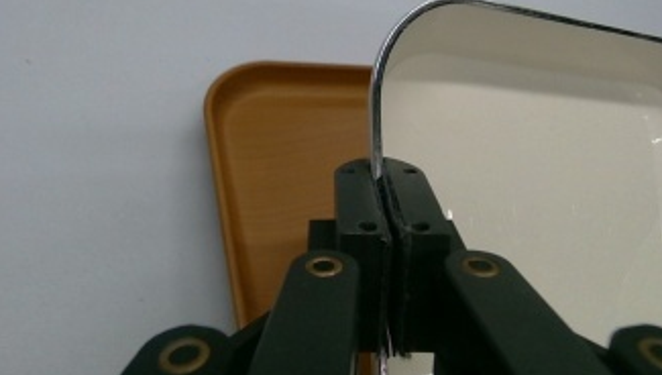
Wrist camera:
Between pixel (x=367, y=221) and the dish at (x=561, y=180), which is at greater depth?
That would be the dish at (x=561, y=180).
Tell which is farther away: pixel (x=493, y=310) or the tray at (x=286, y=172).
Farther: the tray at (x=286, y=172)
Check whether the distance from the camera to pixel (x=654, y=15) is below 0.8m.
yes
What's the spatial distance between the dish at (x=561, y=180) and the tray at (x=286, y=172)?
Approximately 0.110m.
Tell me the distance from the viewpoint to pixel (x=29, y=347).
It's about 0.123m away.
